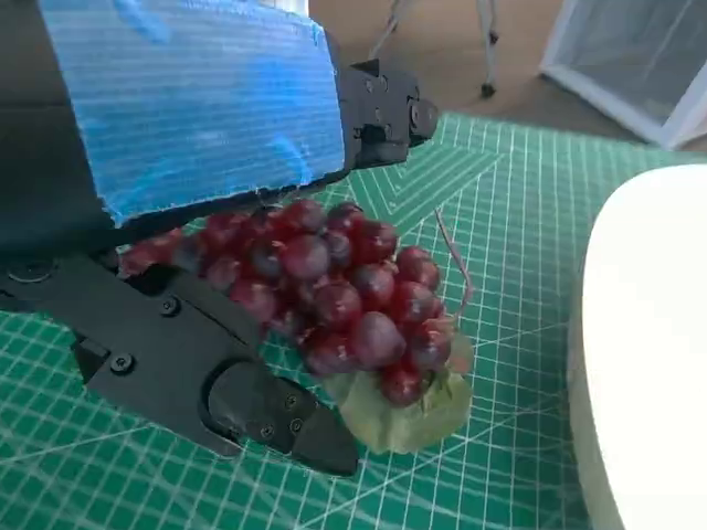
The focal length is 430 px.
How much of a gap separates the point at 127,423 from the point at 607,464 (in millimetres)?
181

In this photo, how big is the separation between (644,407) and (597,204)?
14.0cm

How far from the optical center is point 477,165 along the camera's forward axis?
0.986 ft

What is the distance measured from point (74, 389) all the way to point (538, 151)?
0.318 metres

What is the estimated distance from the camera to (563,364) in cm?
20.5

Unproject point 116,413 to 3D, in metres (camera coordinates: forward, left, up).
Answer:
(0.187, 0.102, -0.063)

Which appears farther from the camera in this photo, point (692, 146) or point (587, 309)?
point (692, 146)

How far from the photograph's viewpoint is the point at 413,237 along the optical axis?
0.253 metres

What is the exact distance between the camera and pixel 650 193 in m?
0.203

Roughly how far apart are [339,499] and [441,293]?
0.111m

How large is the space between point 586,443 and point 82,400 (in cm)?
20.2

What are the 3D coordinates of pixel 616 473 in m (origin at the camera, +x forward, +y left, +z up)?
(0.127, -0.078, -0.061)

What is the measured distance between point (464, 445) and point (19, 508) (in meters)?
0.175

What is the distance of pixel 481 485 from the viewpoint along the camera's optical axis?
17.2cm

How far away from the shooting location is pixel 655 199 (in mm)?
206

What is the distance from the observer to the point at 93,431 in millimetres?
182

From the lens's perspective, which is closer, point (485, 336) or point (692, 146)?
point (485, 336)

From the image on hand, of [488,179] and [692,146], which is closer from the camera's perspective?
[488,179]

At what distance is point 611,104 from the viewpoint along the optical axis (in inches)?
68.02

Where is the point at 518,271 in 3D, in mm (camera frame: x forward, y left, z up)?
(240, -92, -2)

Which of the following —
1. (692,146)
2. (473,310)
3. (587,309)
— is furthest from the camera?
(692,146)

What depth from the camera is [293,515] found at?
16.5cm

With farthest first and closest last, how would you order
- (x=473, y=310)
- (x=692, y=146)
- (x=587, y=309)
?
(x=692, y=146)
(x=473, y=310)
(x=587, y=309)
